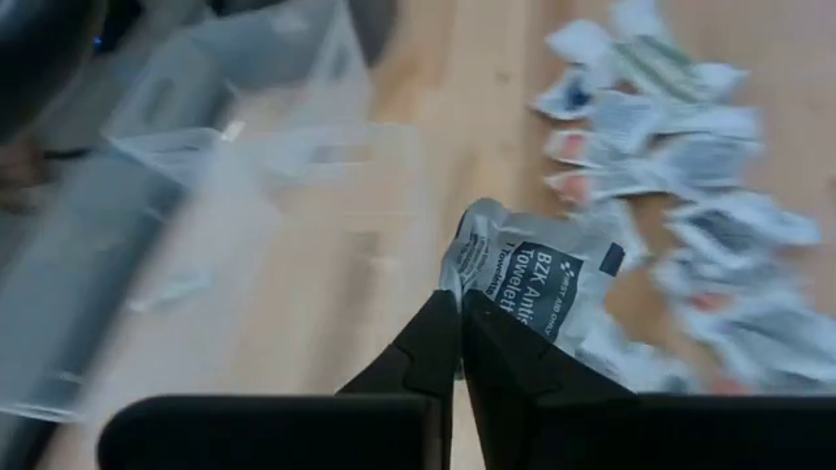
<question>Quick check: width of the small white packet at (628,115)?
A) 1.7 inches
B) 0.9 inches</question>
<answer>A) 1.7 inches</answer>
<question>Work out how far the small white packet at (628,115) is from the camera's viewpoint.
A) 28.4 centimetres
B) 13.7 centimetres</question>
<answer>A) 28.4 centimetres</answer>
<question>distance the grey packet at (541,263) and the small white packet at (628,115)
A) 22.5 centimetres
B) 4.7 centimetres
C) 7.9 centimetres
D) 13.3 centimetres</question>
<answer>A) 22.5 centimetres</answer>
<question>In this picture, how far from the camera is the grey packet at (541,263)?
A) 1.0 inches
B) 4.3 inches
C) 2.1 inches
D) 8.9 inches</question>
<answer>B) 4.3 inches</answer>
